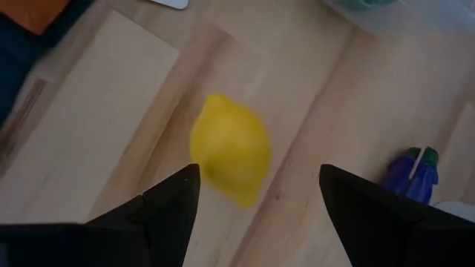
* **the yellow toy lemon at pixel 230,143 width estimate:** 0.056 metres
